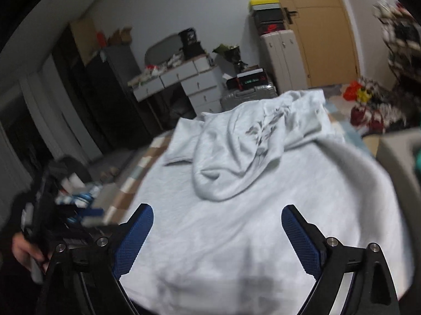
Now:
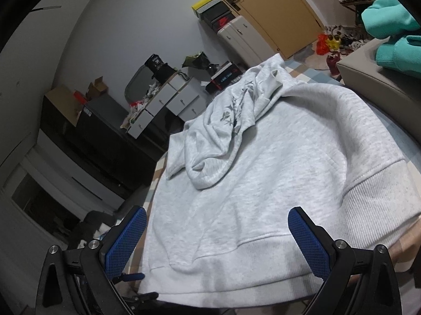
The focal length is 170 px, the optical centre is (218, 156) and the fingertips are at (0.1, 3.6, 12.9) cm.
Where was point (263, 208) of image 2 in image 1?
[280, 254]
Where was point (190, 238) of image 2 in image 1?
[180, 248]
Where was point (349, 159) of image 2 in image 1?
[364, 237]
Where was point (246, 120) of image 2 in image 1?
[277, 149]
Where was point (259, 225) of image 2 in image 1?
[273, 271]
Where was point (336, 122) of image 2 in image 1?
[363, 195]
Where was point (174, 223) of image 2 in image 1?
[161, 220]
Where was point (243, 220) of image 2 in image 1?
[256, 259]
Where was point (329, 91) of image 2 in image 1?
[370, 166]
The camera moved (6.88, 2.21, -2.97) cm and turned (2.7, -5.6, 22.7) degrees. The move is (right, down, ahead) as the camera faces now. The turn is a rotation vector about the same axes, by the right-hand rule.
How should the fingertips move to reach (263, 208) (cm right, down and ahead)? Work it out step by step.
Same point in image 1: (280, 254)
Lens distortion: too large to triangulate
Depth ~ 16.6 cm
Right of the camera ~ 4.7 cm
Down from the camera ~ 5.4 cm
Offset = (right, down, depth) - fingertips = (4.7, 5.4, 16.6) - (0.1, 3.6, 12.9) = (4.6, 1.8, 3.7) cm
Would closing now pinch that exact spot? no
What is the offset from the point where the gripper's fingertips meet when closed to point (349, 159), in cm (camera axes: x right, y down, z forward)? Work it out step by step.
Same point in image 1: (364, 237)
Lens distortion: too large to triangulate
Depth ~ 12.6 cm
Right of the camera ~ 12.5 cm
Down from the camera ~ 0.2 cm
Offset = (right, down, depth) - fingertips = (12.5, 0.2, 12.6) - (0.1, 3.6, 12.9) = (12.4, -3.4, -0.3) cm
Would closing now pinch that exact spot? no
